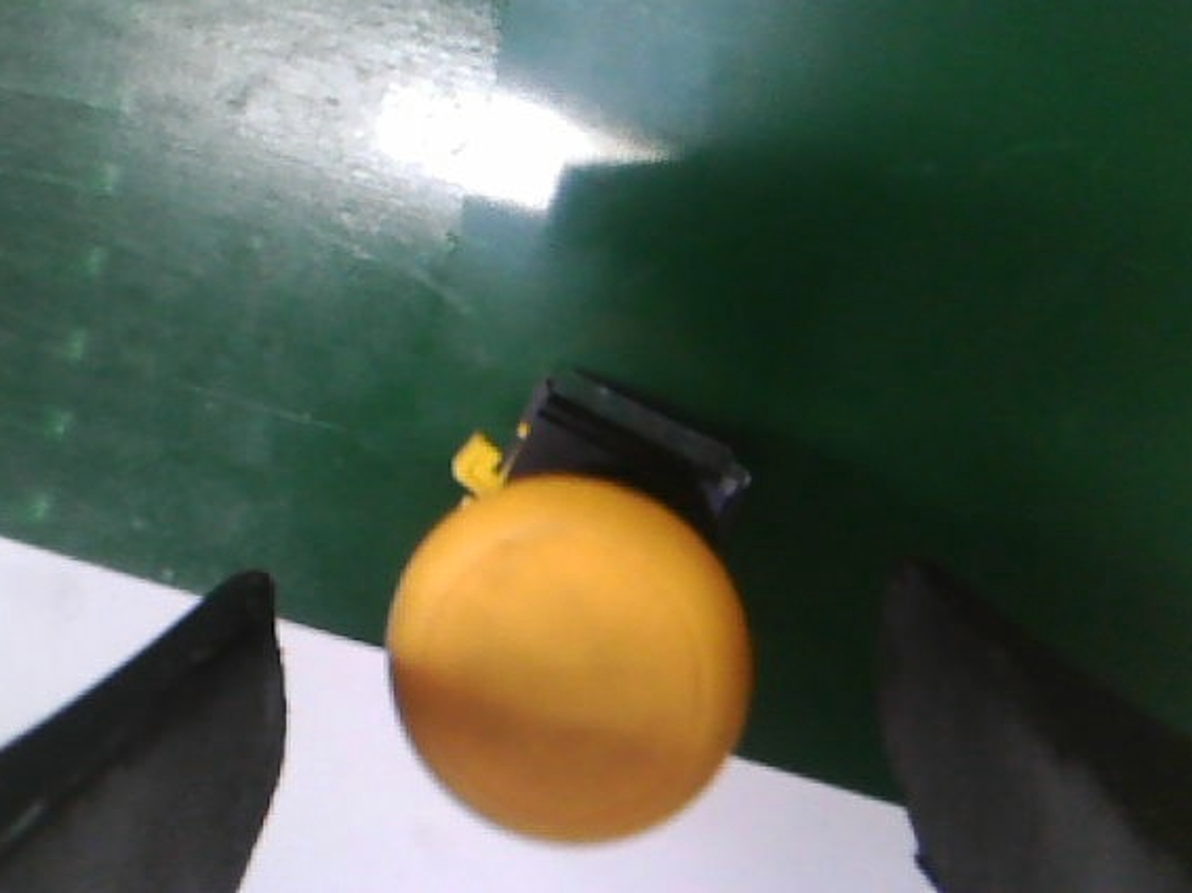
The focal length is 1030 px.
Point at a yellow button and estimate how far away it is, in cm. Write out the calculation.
Position in the image: (571, 649)
Edges: (492, 495), (648, 824)
Span in pixels = √((648 − 492)² + (824 − 495)²) = 364 px
Physical span ≈ 3.7 cm
Distance from the camera = focal length × physical span / span in pixels = 1030 × 3.7 / 364 = 10.5 cm
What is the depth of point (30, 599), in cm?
27.7
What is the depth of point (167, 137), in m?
0.183
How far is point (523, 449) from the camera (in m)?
0.160
